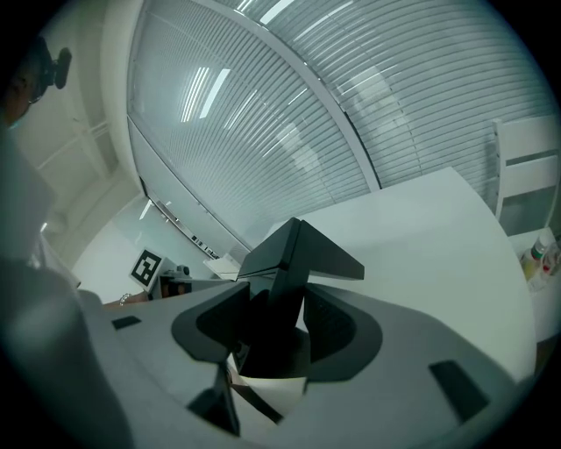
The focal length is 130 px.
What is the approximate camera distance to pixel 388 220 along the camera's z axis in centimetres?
27.8

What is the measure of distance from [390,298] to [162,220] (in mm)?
3301

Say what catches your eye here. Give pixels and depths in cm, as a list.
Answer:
- tilted phone [294,255]: 10.1 cm

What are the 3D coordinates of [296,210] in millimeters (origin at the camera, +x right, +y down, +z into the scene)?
(76, -55, 646)

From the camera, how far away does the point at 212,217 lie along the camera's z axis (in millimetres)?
1017

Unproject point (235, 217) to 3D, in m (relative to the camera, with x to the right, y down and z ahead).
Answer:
(-0.323, -0.035, 0.902)

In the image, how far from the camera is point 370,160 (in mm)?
346

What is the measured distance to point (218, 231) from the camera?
1.16 m

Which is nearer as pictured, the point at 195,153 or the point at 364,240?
the point at 364,240

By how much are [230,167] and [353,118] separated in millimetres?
568

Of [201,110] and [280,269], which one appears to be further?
[201,110]

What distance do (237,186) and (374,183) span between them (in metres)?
0.64

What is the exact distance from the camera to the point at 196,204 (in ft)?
3.27

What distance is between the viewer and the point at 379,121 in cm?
26.8

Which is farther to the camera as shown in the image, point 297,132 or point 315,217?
point 315,217

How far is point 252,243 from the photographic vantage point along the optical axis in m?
1.05

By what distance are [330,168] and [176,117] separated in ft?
2.75

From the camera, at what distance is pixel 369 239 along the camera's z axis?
284mm
